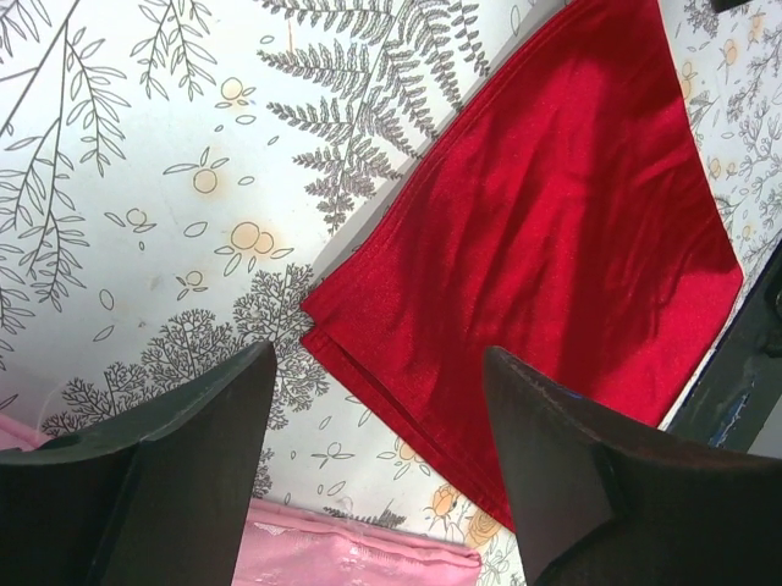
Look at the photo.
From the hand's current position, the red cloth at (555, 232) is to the right.
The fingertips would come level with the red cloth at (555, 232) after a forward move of 11 cm.
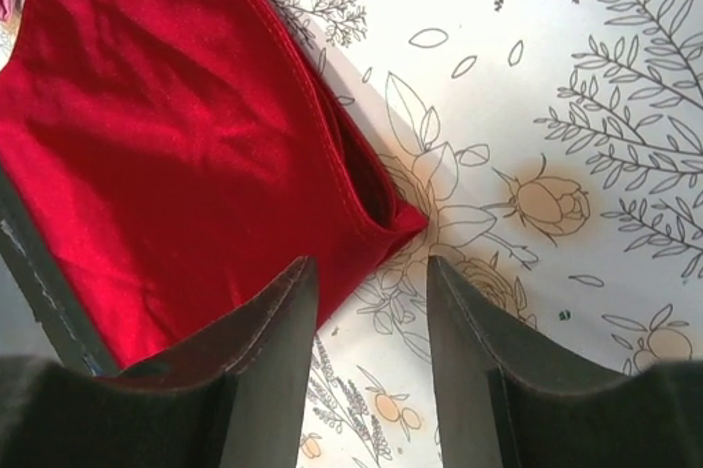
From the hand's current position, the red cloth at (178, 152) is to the left.
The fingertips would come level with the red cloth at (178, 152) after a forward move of 8 cm.
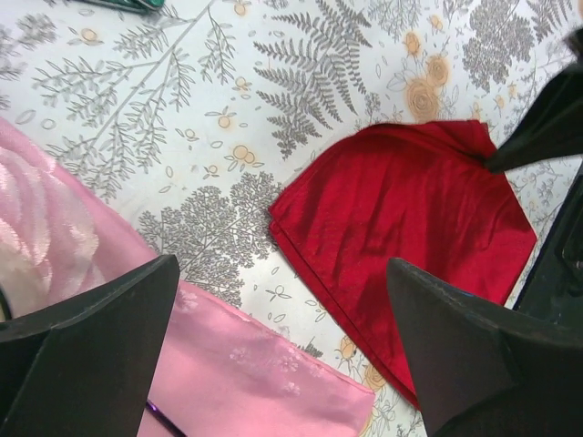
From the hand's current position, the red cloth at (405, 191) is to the right.
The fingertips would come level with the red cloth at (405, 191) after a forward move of 15 cm.
